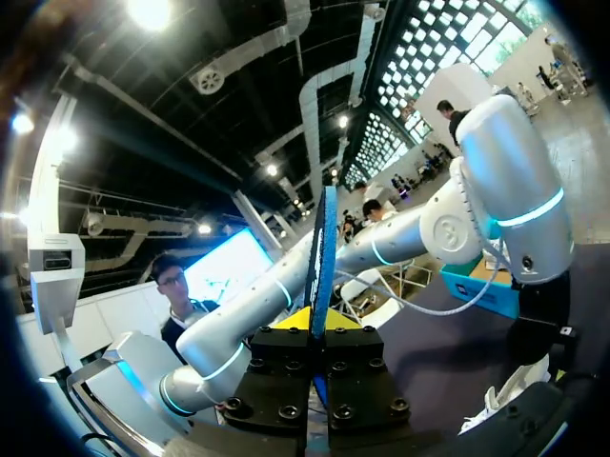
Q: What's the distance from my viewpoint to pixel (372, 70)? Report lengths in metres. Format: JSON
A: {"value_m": 4.961}
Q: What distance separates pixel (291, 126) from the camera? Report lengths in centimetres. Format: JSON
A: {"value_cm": 562.1}
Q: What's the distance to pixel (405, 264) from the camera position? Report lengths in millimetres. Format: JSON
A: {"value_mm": 2211}
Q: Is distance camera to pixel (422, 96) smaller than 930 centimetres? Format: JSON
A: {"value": true}
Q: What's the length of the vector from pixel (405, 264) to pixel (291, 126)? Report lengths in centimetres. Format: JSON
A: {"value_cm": 540.9}
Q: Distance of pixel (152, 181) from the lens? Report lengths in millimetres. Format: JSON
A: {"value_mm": 3777}
